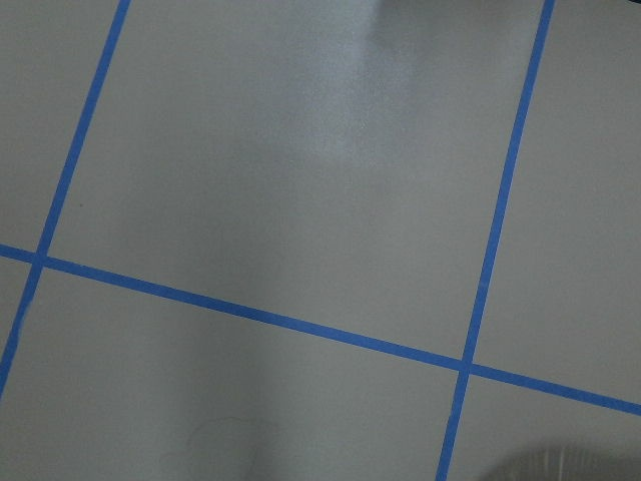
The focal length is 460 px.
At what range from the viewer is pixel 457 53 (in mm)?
450

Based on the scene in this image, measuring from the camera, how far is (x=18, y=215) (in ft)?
1.360

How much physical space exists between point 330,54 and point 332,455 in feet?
1.220

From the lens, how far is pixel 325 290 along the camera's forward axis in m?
0.425

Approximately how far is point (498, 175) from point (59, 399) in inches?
17.67

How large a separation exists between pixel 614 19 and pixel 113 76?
495 millimetres

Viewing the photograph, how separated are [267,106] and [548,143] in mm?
273

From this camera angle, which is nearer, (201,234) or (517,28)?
(201,234)

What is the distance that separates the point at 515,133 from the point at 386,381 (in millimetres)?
266

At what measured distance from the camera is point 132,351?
1.348ft

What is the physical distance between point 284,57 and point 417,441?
1.237 ft

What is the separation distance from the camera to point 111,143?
424 mm

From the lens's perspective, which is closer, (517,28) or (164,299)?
(164,299)

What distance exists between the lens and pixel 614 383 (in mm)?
432

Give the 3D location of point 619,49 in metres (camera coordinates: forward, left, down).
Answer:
(0.460, -0.299, -0.189)

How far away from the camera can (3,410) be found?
0.401m

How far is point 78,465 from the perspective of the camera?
40.0cm

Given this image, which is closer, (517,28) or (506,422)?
(506,422)

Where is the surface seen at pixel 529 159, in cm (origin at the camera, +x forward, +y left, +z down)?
(44.5, -20.1, -7.6)

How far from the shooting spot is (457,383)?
0.424 m

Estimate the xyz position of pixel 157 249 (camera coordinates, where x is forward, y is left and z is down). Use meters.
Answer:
(0.419, 0.148, 0.009)
